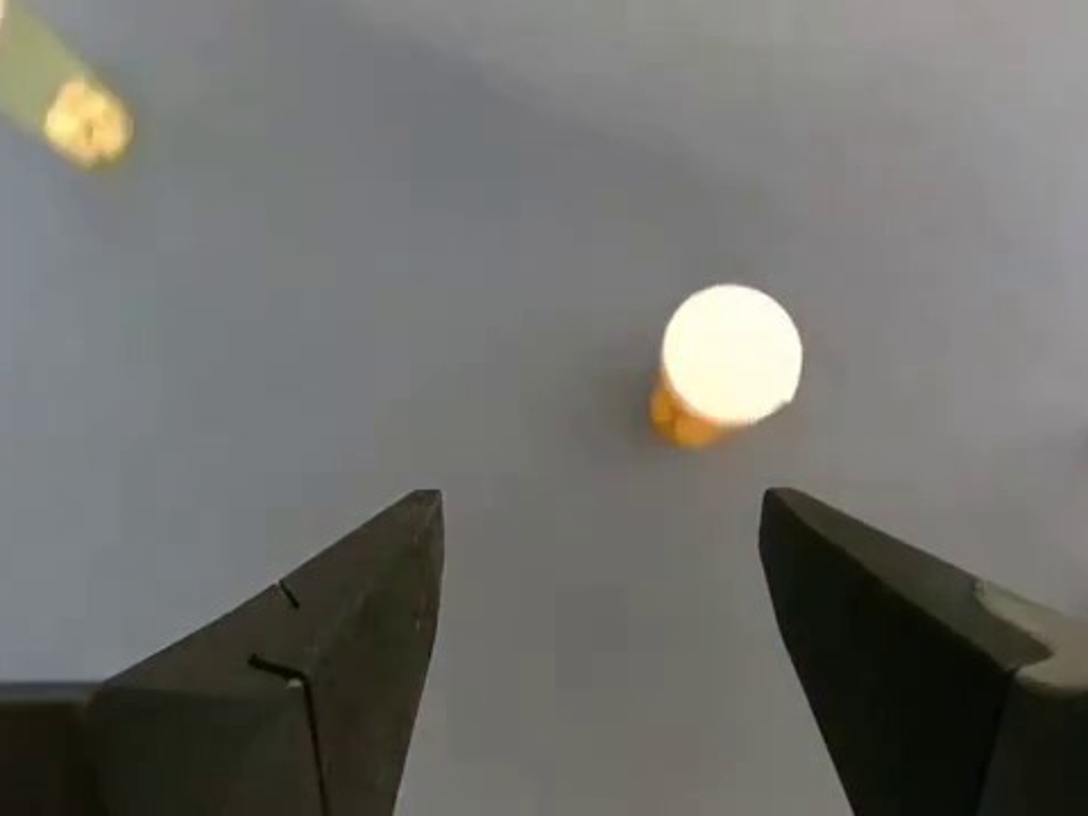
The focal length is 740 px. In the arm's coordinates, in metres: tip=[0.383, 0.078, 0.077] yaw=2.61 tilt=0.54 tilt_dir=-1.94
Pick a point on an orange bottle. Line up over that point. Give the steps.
Orange bottle: pixel (719, 368)
Going straight down, the gripper lands at: (622, 526)
Error right in the image ≈ 0.019 m
Error up in the image ≈ 0.030 m
Image right, in the arm's axes = (cos(yaw), sin(yaw)) = (cos(2.61), sin(2.61)) = (-0.862, 0.507)
Image up, in the arm's axes = (-sin(yaw), cos(yaw)) = (-0.507, -0.862)
Move = error right × image right + error up × image up = 0.019 × (-0.862, 0.507) + 0.030 × (-0.507, -0.862) = (-0.032, -0.016) m
New position = tip + move = (0.383, 0.078) + (-0.032, -0.016) = (0.351, 0.062) m
Length of the move = √((-0.032)² + (-0.016)²) = 0.036 m
Lined up already (within 0.02 m)? 0.036 ≥ 0.02, so no
